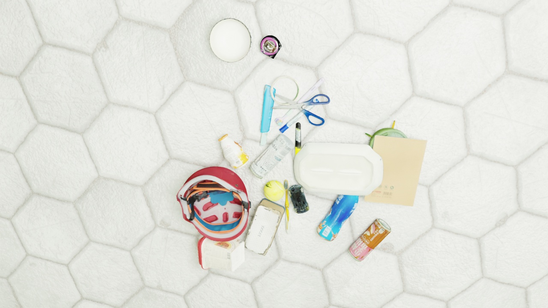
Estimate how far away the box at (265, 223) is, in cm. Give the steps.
Endpoints: (274, 202), (253, 252)
Physical span ≈ 17.4 cm
Span in pixels = √((274 − 253)² + (252 − 202)²) = 54 px
Focal length ≈ 390 px
Distance from the camera = focal length × physical span / span in pixels = 390 × 17.4 / 54 = 125.7 cm
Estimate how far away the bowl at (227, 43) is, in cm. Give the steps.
Endpoints: (230, 18), (230, 62)
Physical span ≈ 12.3 cm
Span in pixels = 62 − 18 = 44 px
Distance from the camera = focal length × physical span / span in pixels = 390 × 12.3 / 44 = 109.0 cm
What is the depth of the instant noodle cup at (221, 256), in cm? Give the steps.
Endpoints: (198, 254), (245, 254)
Physical span ≈ 15.1 cm
Span in pixels = 245 − 198 = 47 px
Distance from the camera = focal length × physical span / span in pixels = 390 × 15.1 / 47 = 125.3 cm
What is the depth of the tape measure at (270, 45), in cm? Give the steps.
Endpoints: (261, 40), (279, 50)
Physical span ≈ 5.8 cm
Span in pixels = √((279 − 261)² + (50 − 40)²) = 21 px
Distance from the camera = focal length × physical span / span in pixels = 390 × 5.8 / 21 = 107.7 cm
